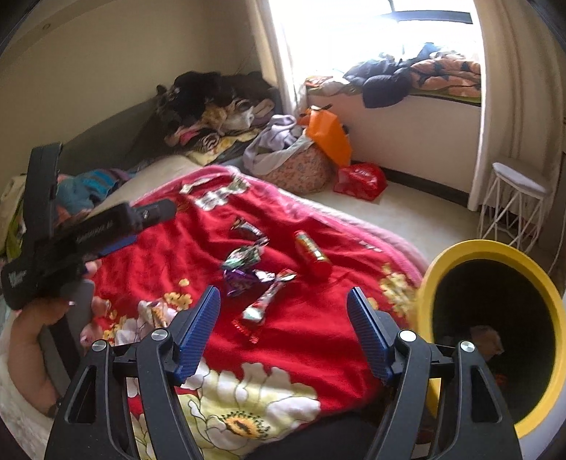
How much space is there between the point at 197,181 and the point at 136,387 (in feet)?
2.064

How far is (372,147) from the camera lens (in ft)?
4.750

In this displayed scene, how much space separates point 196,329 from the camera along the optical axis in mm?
84

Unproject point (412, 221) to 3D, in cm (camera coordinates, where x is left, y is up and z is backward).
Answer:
(-72.3, 5.3, -110.2)

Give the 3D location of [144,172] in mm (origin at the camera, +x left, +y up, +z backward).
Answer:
(1008, 420, -1372)

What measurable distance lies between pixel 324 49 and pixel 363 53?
0.448 meters

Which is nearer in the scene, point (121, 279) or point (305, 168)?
point (121, 279)

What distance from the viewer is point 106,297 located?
12.14 inches

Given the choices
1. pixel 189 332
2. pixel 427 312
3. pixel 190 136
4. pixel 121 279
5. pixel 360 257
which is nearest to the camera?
pixel 189 332

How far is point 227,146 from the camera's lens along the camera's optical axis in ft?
5.349

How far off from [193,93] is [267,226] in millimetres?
1610

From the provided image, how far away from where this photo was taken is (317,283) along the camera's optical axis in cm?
27.6

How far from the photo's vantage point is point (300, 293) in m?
0.268

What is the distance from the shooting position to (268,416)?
147 mm

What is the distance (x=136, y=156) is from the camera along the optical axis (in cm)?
166.9

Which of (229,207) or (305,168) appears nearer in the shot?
(229,207)

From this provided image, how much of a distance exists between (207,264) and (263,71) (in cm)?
187.9

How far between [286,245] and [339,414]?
251mm

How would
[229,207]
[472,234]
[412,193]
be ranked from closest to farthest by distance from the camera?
[229,207]
[472,234]
[412,193]

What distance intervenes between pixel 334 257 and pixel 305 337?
12.6 centimetres

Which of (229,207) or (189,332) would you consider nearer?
(189,332)

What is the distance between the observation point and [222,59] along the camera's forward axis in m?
1.965

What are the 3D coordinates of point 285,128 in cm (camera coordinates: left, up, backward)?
(-1.3, 69.2, -142.4)
